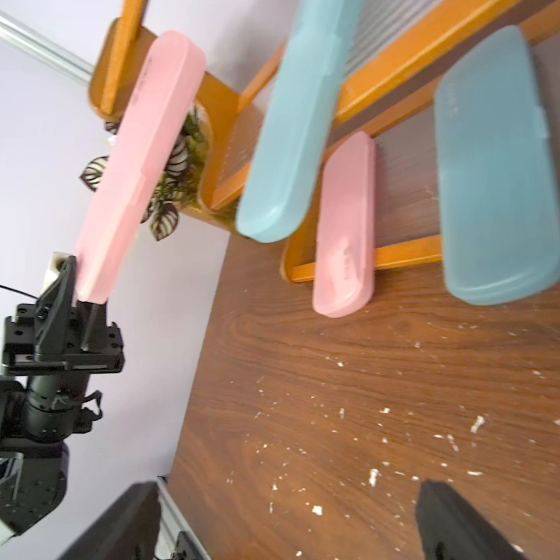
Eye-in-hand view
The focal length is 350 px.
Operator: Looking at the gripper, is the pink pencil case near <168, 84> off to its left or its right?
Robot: left
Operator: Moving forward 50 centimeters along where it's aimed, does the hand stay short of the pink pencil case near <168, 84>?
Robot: No
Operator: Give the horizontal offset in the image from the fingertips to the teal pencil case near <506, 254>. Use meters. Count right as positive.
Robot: 0.15
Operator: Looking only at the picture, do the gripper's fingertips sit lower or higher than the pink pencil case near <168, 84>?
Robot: Lower
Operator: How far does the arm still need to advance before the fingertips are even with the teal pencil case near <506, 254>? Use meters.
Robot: 0.16
